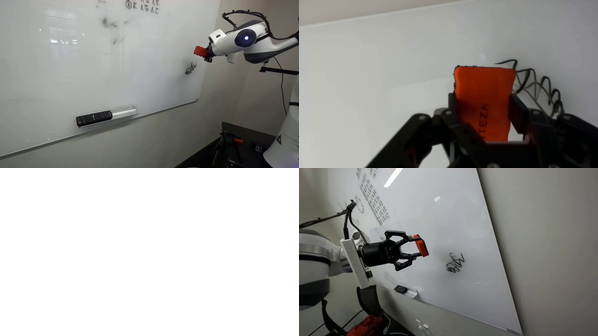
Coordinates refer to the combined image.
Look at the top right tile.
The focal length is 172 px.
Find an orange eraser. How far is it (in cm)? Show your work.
Location: (483, 88)
Edges: (456, 101), (508, 105)
Size in pixels = sqrt((508 - 456)^2 + (105 - 101)^2) = 52 px
Actual size: about 4.8 cm
Depth = focal length * actual size / size in pixels = 172 * 4.8 / 52 = 15.9 cm
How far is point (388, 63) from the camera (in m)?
0.305
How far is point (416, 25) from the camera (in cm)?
31.9
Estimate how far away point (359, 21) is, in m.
0.329
